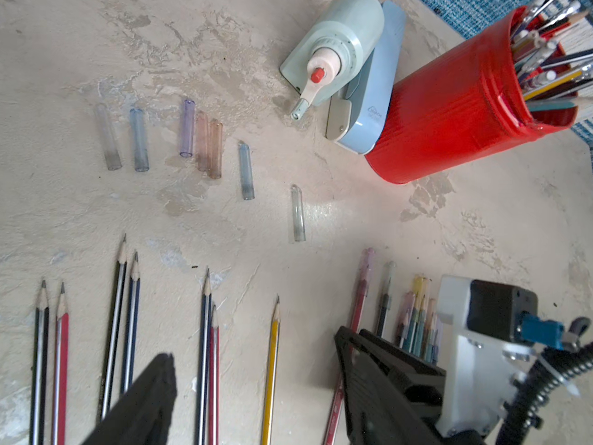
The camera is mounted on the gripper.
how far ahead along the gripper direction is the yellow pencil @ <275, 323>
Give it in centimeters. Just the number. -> 12
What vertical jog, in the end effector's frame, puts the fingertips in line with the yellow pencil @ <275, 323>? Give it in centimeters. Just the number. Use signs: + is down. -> 11
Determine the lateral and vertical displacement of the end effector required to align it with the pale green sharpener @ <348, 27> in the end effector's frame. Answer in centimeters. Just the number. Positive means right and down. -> (7, -9)
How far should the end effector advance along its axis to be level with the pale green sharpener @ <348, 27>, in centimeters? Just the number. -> 22
